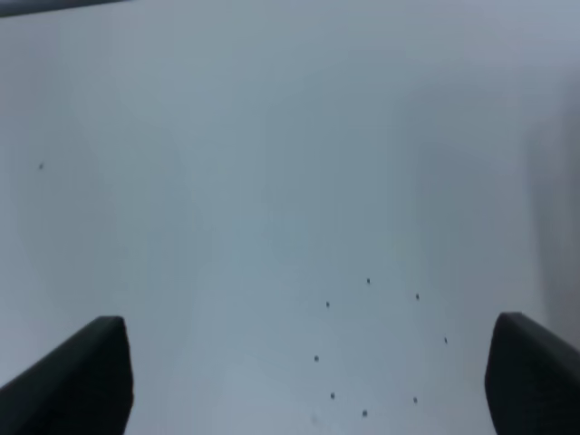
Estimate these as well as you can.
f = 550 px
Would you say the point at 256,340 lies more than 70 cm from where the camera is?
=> no
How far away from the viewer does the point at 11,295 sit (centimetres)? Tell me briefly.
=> About 36.9 cm.
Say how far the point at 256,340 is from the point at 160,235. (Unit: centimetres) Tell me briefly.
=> It's about 9.4 cm.
